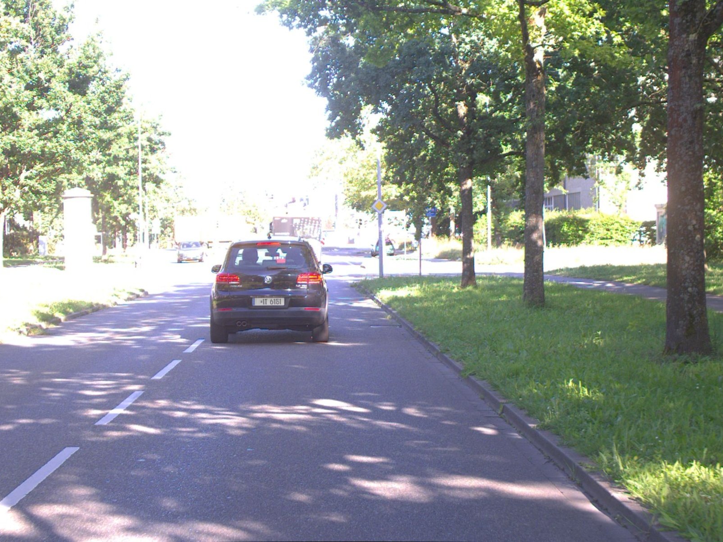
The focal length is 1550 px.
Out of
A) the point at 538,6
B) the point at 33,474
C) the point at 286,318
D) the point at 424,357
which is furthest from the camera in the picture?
the point at 538,6

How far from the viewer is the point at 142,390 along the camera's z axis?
16.1m

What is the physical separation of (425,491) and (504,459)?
5.08 feet

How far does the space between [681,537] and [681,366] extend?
8937 millimetres

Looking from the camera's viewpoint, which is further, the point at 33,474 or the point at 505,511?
the point at 33,474

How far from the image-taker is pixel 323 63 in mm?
41052

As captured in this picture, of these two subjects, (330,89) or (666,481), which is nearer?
(666,481)

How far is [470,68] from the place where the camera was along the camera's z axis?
3839cm

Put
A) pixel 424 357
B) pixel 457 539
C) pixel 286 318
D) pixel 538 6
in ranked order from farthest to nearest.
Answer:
pixel 538 6
pixel 286 318
pixel 424 357
pixel 457 539

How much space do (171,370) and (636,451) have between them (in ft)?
30.1

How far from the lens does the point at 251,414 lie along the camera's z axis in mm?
13775

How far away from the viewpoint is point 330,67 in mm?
39688

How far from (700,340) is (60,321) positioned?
56.2 ft

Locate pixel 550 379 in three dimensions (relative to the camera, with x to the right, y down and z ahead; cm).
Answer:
(182, 104, 1500)

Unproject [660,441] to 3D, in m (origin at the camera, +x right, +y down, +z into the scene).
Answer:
(2.06, 1.16, 10.68)

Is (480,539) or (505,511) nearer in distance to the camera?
(480,539)

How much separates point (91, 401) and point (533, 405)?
173 inches

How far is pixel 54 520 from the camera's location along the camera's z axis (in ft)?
28.0

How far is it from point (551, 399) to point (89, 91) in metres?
39.7

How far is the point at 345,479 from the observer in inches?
397

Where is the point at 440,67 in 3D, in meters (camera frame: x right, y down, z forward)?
(1.87, -4.76, 36.53)

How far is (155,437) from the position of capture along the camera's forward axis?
39.9 feet

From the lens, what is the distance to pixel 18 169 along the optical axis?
51.2m
